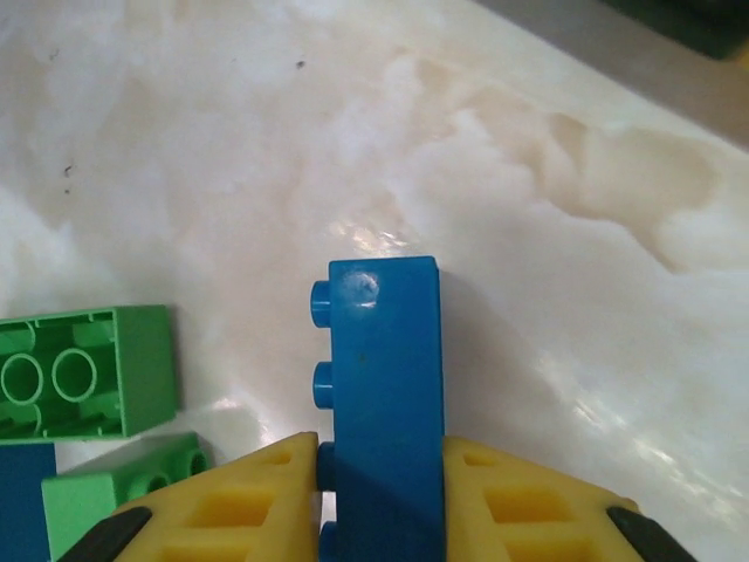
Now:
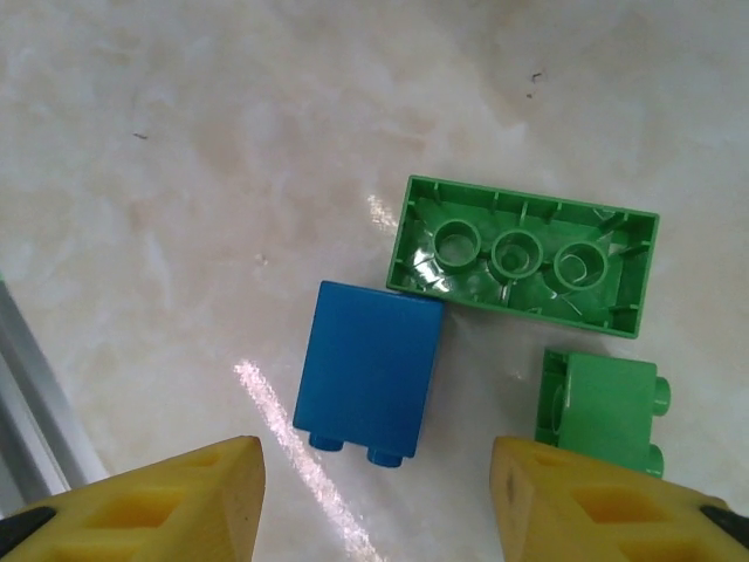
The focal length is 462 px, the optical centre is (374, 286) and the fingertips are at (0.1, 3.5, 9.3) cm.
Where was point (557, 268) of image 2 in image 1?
[56, 384]
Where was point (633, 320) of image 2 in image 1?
[120, 419]
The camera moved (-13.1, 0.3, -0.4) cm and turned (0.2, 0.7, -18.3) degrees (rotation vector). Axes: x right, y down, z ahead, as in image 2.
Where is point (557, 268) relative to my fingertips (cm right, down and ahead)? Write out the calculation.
Same point in image 1: (56, 384)
Lens distortion: small
Corrected for the turn = (56, 384) rotated by (-0.2, -0.7, 18.3) degrees = (32, 280)
Disparity in x = 32 - 557 = -525 px
Pixels from centre = 32 - 374 = -342 px
Depth = (focal length · move right - pixels from centre · move ahead) / disparity = (462 · (-13.1) - (-342) · (-0.4)) / (-525) = (-6052.2 - 136.8) / (-525) = -6189 / (-525) = 11.8 cm
Right of the camera = (x - centre x) · depth / focal length = (557 - 374) · 11.8 / 462 = 4.7 cm
Down from the camera = (y - centre y) · depth / focal length = (268 - 286) · 11.8 / 462 = -0.5 cm
From the fingertips = (right, down, depth) - fingertips = (4.7, -0.5, 11.8) - (0.1, 3.5, 9.3) = (4.6, -4.0, 2.5) cm
Between the fingers? no
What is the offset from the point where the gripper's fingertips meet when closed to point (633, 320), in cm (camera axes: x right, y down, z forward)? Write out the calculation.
Same point in image 1: (120, 419)
Lens distortion: small
Corrected for the turn = (120, 419) rotated by (-0.2, -0.7, 18.3) degrees = (83, 334)
Disparity in x = 83 - 633 = -550 px
Pixels from centre = 83 - 374 = -291 px
Depth = (focal length · move right - pixels from centre · move ahead) / disparity = (462 · (-13.1) - (-291) · (-0.4)) / (-550) = (-6052.2 - 116.4) / (-550) = -6168.6 / (-550) = 11.2 cm
Right of the camera = (x - centre x) · depth / focal length = (633 - 374) · 11.2 / 462 = 6.3 cm
Down from the camera = (y - centre y) · depth / focal length = (320 - 286) · 11.2 / 462 = 0.8 cm
From the fingertips = (right, down, depth) - fingertips = (6.3, 0.8, 11.2) - (0.1, 3.5, 9.3) = (6.2, -2.7, 1.9) cm
Between the fingers? no
